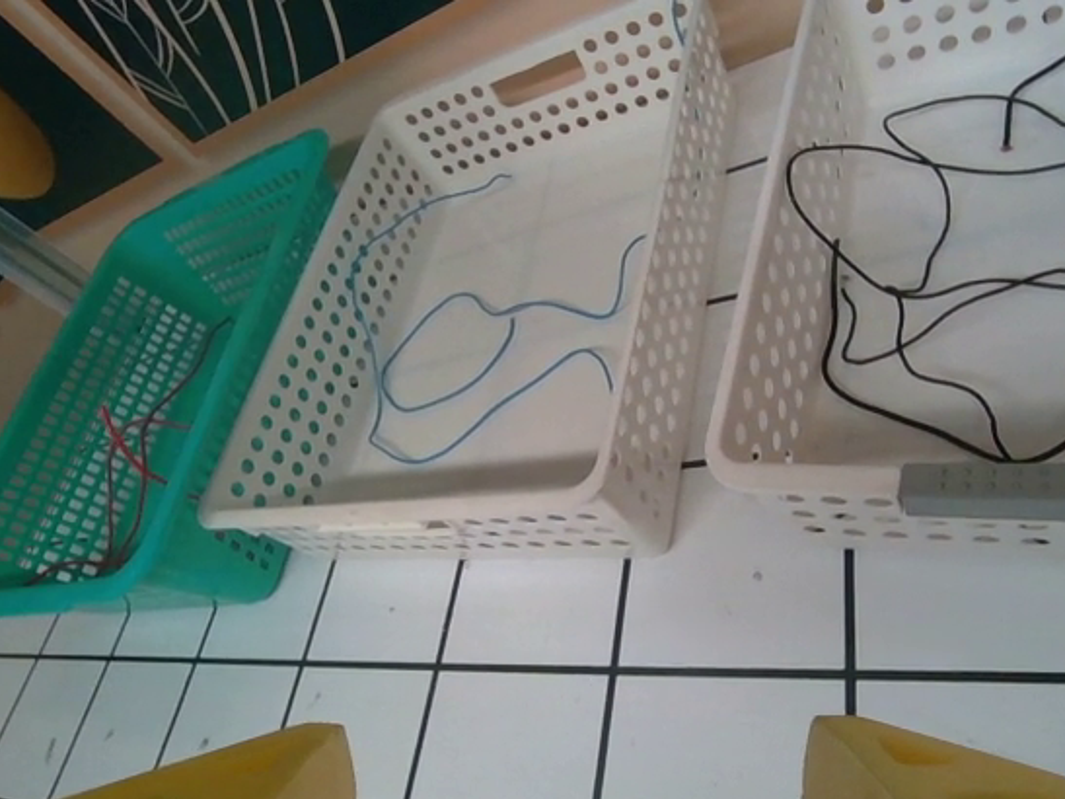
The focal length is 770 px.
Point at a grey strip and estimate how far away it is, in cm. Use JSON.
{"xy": [1048, 492], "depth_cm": 20.7}
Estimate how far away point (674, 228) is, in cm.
37.1
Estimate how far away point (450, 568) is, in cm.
41.6
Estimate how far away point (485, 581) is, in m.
0.399
